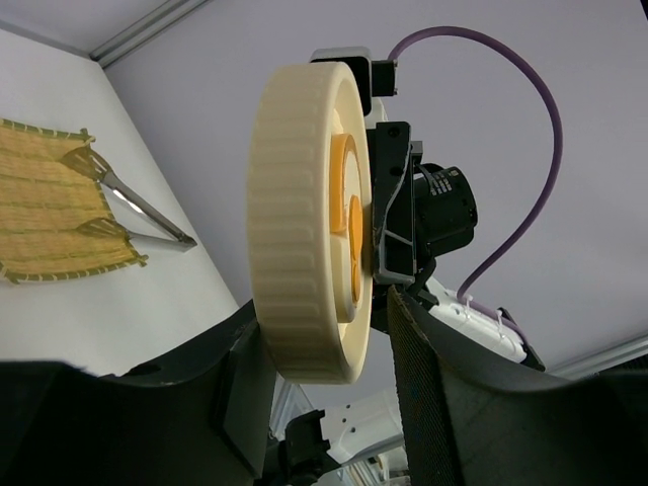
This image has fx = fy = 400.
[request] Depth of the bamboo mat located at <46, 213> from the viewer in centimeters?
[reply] 47.1
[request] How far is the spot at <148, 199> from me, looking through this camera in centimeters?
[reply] 69.7
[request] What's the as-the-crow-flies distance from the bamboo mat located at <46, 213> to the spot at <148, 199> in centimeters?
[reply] 23.1
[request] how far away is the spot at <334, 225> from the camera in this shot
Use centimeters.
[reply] 11.2
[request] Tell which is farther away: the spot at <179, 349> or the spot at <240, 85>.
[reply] spot at <240, 85>
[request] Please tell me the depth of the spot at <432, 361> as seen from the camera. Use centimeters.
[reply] 7.9
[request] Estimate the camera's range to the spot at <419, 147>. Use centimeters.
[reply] 26.5
